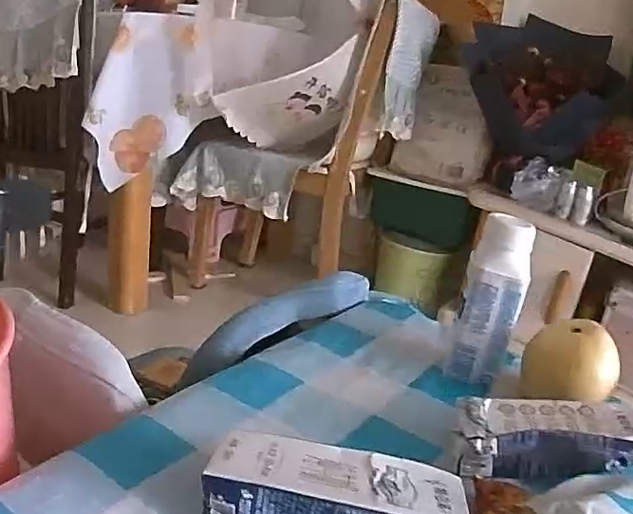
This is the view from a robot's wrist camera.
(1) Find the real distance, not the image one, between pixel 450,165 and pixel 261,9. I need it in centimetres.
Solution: Just about 70.7 cm.
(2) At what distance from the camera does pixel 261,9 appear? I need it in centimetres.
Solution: Pixel 261,9 sits about 162.9 cm away.
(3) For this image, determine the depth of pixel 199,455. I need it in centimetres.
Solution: The camera is 31.4 cm from pixel 199,455.
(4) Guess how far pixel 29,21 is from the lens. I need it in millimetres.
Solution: Close to 1189 mm.
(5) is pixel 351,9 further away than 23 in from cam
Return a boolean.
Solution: true
